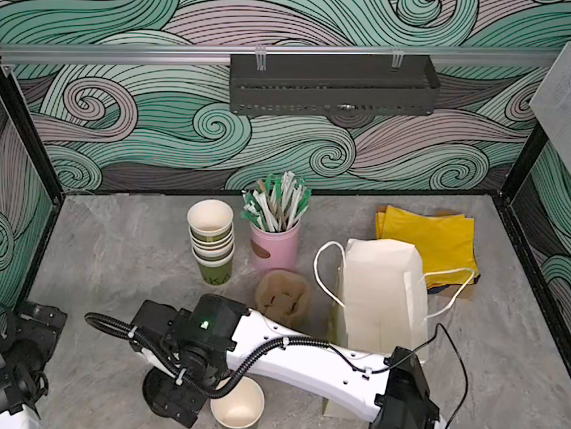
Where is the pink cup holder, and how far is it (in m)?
(269, 251), 0.995 m
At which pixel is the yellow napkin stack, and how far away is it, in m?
(447, 245), 1.066 m
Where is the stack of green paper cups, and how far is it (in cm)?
(210, 222), 96.8 cm
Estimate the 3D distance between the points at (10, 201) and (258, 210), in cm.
57.7
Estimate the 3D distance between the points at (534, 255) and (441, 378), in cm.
46.3
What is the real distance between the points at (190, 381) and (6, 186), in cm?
73.8
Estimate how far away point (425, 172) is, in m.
1.239
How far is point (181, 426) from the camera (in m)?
0.859
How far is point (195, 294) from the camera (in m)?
1.044
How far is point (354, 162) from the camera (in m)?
1.219
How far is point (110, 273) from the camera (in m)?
1.076
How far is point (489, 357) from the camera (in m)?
0.954
